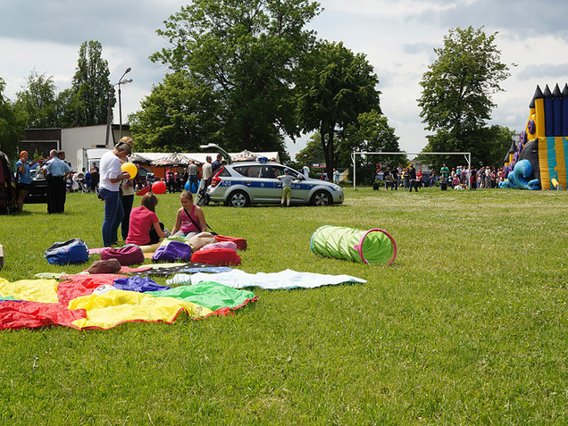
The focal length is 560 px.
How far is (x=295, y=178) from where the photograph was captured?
69.7 ft

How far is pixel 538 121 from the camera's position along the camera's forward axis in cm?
3552

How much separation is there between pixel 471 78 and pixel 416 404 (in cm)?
5343

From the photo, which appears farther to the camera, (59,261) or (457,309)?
(59,261)

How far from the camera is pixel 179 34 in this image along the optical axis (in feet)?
169

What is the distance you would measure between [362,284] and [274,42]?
44764 millimetres

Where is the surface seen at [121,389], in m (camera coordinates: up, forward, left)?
(-1.07, 3.40, 0.98)

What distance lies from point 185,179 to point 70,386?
3635 cm

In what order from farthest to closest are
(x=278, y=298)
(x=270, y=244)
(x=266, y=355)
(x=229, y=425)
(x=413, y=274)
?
(x=270, y=244)
(x=413, y=274)
(x=278, y=298)
(x=266, y=355)
(x=229, y=425)

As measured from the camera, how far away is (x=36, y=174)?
78.2 ft

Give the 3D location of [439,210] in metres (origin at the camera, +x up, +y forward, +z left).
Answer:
(0.09, 19.45, -5.48)

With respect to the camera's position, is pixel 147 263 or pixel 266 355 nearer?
pixel 266 355

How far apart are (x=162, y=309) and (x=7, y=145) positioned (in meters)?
53.7

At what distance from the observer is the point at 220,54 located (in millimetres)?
49181

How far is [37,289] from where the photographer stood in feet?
19.7

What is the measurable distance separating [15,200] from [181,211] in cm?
1032

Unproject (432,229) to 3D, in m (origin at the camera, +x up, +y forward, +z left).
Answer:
(-0.37, 12.82, -3.45)

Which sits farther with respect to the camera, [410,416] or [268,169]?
[268,169]

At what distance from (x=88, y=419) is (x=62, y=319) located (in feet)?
6.40

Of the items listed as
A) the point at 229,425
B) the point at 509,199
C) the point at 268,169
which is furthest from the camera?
the point at 509,199

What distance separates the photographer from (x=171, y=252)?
839 centimetres

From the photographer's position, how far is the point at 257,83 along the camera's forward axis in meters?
51.4

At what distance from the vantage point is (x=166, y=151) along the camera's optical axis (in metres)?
51.9
